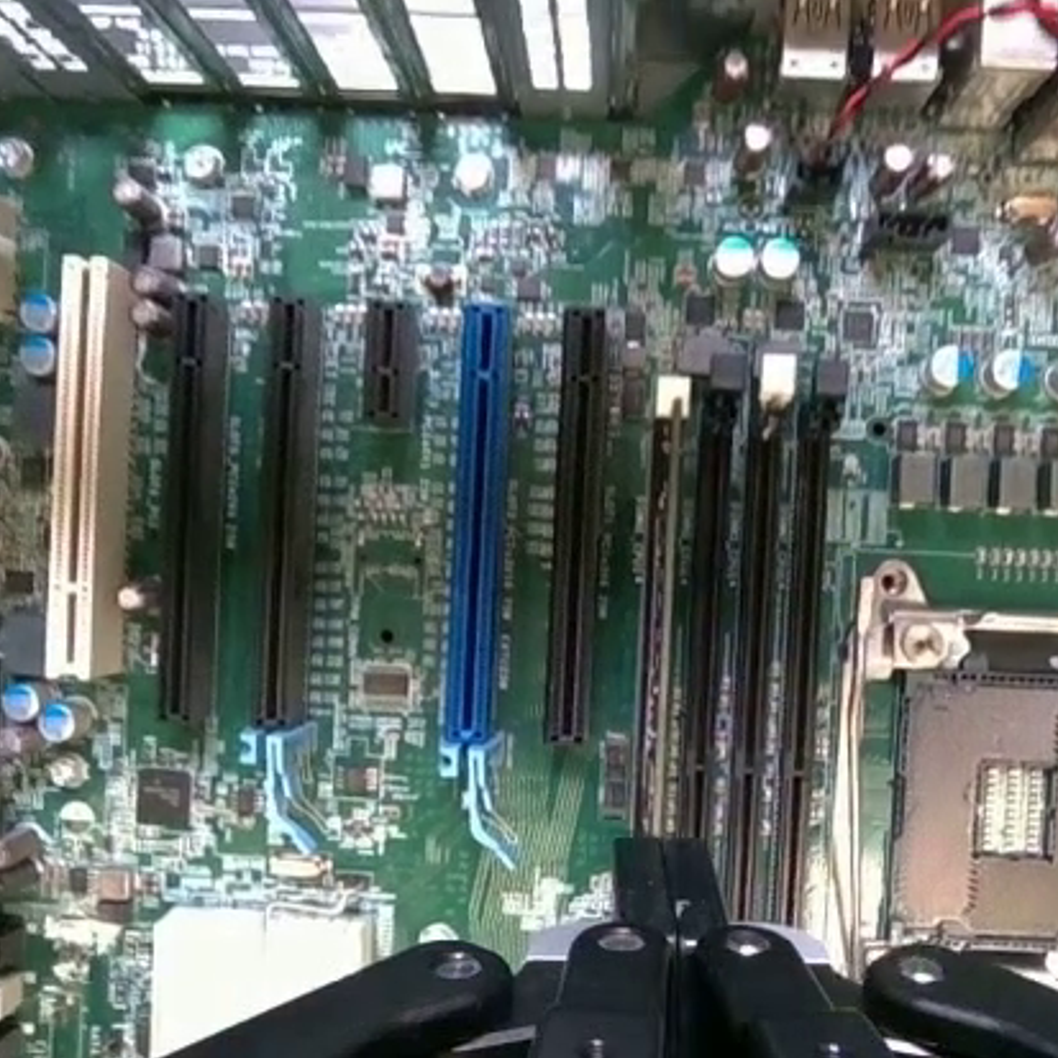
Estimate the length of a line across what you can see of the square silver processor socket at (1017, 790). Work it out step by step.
True span ≈ 7.2 cm
Edges: (1008, 952), (1028, 612)
Span in pixels = sqrt((1028 - 1008)^2 + (952 - 612)^2) = 341 px
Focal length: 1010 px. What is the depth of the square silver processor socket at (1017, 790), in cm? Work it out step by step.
Depth = focal length * true span / span in pixels = 1010 * 7.2 / 341 = 21.3 cm
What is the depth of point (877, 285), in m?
0.213
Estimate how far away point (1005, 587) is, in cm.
21.3
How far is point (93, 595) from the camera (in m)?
0.204
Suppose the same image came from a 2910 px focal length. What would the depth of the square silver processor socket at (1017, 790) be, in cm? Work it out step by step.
Depth = focal length * true span / span in pixels = 2910 * 7.2 / 341 = 61.4 cm
